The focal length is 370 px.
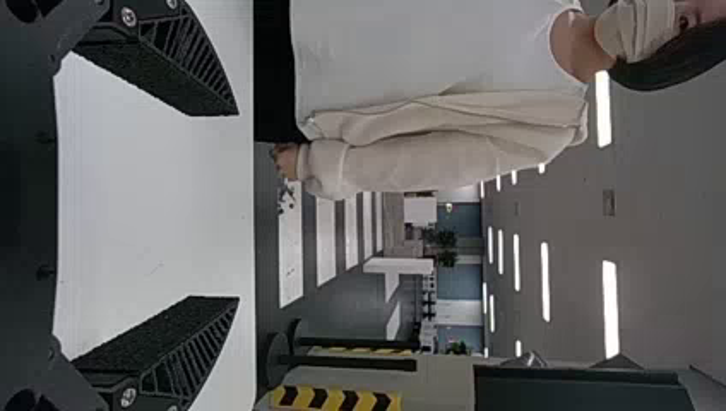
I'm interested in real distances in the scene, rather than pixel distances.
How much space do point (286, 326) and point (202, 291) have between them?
86.05 inches

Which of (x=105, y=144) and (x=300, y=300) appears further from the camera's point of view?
(x=300, y=300)

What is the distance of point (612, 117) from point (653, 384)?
3026 mm

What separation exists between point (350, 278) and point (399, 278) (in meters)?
4.776

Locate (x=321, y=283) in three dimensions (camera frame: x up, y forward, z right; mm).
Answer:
(-692, 3236, -416)

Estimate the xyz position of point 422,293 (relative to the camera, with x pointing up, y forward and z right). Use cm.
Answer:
(-264.6, 1095.1, 156.5)

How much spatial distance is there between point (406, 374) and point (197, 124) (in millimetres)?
2449

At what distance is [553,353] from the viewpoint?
223.19 inches

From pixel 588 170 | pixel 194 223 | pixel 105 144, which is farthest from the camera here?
pixel 588 170

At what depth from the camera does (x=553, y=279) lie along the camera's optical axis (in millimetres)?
5635

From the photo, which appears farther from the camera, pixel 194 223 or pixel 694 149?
pixel 694 149

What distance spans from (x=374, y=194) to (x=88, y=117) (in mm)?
5428

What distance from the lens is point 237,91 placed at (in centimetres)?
63.0

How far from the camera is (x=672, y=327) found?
2.681 m

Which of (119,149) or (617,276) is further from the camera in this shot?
(617,276)

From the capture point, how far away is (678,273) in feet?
8.532

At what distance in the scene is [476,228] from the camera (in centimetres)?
1054.1

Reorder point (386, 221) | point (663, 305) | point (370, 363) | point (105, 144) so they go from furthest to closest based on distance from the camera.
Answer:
point (386, 221) > point (663, 305) > point (370, 363) > point (105, 144)

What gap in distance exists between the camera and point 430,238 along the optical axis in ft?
35.538

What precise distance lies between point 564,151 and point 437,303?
7.007 meters

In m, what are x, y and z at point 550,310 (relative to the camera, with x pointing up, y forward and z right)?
(-1.677, 5.796, 2.845)

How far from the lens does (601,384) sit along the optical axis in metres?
1.344

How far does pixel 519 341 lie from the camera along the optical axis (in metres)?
8.275
